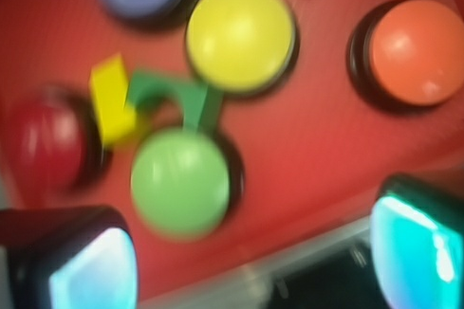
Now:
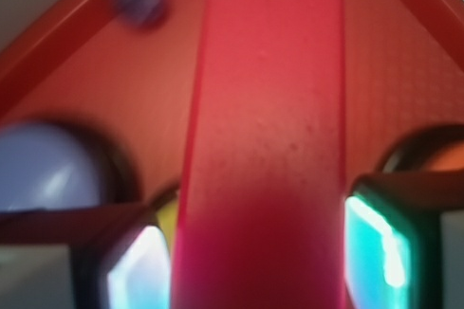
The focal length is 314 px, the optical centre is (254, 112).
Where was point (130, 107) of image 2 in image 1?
out of view
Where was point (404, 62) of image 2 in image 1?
out of view
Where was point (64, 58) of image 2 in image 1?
out of view
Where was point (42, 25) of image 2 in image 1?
out of view
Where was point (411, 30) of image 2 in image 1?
out of view
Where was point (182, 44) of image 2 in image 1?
out of view
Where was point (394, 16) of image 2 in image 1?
out of view
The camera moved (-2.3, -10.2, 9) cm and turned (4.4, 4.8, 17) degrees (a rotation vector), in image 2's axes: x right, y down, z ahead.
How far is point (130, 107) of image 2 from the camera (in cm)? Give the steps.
Match in image 1: out of view, so can't triangulate
Estimated depth ≈ 16.9 cm
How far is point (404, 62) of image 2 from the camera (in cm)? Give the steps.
Match in image 1: out of view, so can't triangulate
Estimated depth ≈ 17.2 cm
